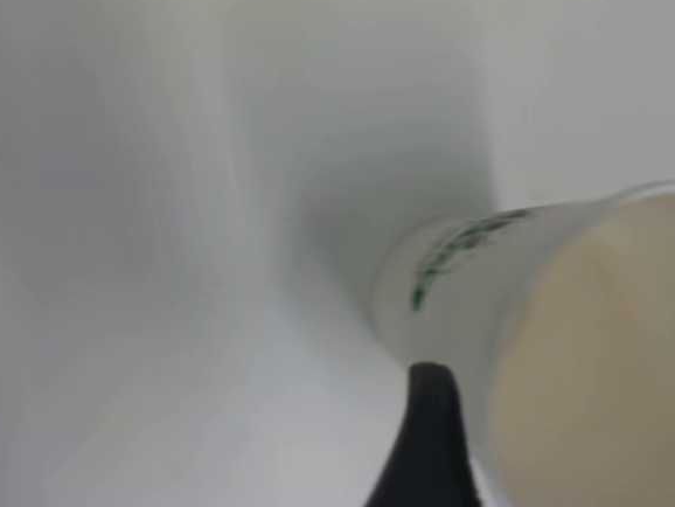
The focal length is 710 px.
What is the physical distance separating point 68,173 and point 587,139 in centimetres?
20.5

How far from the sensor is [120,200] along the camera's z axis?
249 millimetres

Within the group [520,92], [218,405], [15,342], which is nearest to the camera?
[15,342]

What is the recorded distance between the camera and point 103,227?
24.8cm

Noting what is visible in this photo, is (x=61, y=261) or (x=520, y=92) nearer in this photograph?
(x=61, y=261)

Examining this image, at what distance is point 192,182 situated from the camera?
0.255 m

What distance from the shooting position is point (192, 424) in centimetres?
26.7

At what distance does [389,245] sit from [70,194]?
11.7 centimetres

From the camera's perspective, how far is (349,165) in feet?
0.891

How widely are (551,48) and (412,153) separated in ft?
0.242

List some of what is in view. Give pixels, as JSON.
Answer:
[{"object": "cup", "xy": [596, 351]}]

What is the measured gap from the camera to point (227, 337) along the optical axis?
0.874 ft

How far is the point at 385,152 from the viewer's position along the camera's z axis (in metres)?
0.275

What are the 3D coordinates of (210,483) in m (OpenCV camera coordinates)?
(-0.048, 0.087, 0.272)

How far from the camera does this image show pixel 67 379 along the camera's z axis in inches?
9.91

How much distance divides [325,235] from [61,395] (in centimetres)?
10.9

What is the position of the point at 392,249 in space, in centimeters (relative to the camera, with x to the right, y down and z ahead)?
(2.2, -0.2, 28.0)

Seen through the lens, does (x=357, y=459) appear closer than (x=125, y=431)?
No
